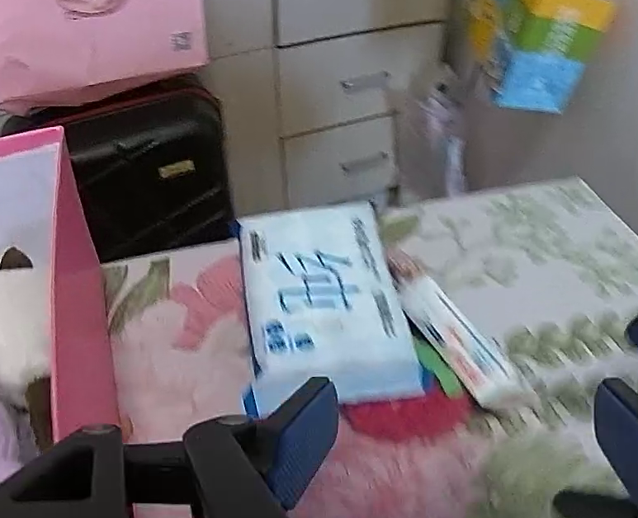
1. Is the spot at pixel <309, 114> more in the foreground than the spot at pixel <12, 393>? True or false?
false
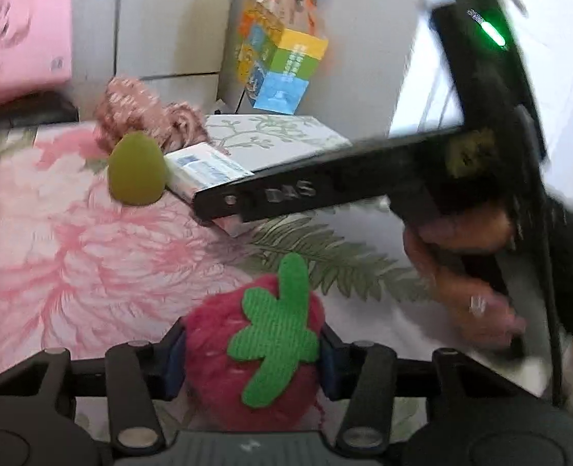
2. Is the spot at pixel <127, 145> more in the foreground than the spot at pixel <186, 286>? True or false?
false
